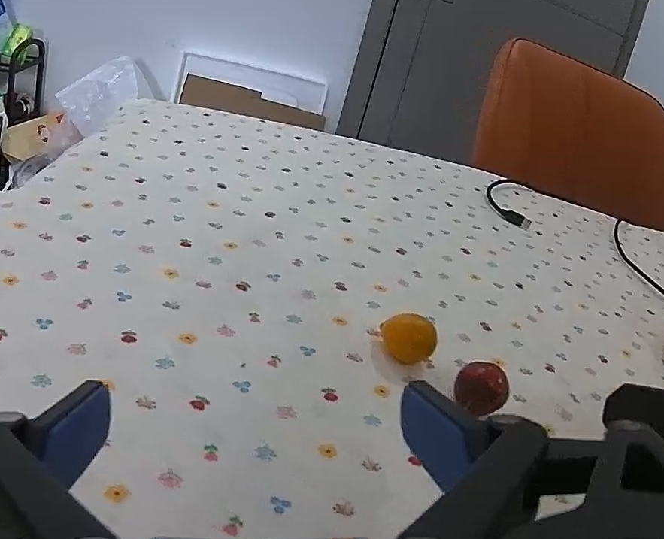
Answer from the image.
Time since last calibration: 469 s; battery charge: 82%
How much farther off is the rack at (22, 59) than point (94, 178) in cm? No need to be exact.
112 centimeters.
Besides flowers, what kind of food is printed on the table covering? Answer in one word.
Fruit
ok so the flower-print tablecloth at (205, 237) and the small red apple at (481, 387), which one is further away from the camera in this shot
Looks like the flower-print tablecloth.
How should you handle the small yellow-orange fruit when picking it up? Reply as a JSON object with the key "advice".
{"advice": "Close the jaws gently around its middle and use light force so it isn't squashed or sent rolling."}
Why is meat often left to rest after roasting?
To help it keep its juices
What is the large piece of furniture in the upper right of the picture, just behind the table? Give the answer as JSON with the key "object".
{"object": "chair"}
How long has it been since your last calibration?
It has been 469 seconds since my last calibration.
